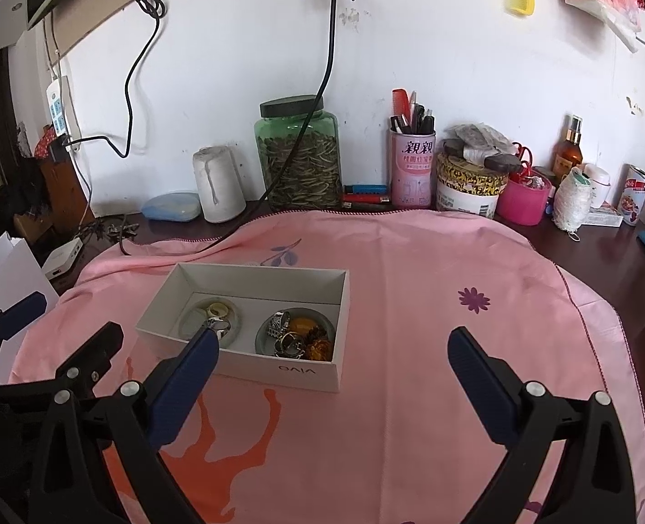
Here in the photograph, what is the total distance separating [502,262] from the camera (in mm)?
279

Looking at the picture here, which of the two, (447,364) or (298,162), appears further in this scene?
(298,162)

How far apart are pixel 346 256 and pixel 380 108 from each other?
0.22 meters

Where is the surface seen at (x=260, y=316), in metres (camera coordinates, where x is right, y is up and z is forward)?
(-0.061, -0.054, 0.268)

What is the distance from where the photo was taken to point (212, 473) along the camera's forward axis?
0.15 m

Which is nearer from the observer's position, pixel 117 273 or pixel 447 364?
pixel 447 364

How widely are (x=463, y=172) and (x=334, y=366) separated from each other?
278 mm

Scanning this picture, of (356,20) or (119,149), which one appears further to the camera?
(119,149)

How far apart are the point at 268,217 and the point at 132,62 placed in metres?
0.40

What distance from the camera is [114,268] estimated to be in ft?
1.10

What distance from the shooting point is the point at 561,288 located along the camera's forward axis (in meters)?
0.22

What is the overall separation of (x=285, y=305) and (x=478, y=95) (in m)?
0.39

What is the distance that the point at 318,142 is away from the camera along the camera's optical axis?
32.2 centimetres

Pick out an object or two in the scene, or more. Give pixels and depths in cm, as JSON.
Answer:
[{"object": "white box", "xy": [285, 371], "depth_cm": 18.9}, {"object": "grey dish", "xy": [326, 319], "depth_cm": 24.4}, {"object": "pale dish", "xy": [235, 316], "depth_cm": 26.2}, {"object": "pink cloth", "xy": [403, 273], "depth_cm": 29.1}]

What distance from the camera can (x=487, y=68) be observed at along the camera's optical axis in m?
0.28

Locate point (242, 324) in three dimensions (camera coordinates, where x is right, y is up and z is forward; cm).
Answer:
(-7.9, -6.2, 26.2)

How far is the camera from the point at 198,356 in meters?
0.09

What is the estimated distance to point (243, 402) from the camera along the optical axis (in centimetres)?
19.9
